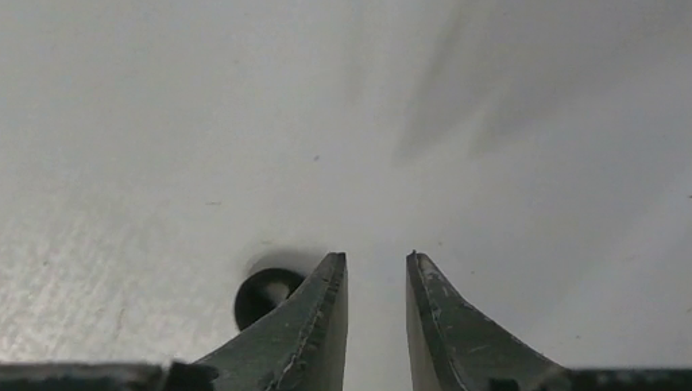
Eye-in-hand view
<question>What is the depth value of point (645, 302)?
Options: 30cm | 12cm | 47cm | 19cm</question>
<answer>19cm</answer>
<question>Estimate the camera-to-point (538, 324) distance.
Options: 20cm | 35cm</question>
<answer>20cm</answer>
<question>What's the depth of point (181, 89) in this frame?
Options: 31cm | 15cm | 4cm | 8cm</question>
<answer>15cm</answer>
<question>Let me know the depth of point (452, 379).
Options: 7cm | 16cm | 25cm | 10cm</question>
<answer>7cm</answer>
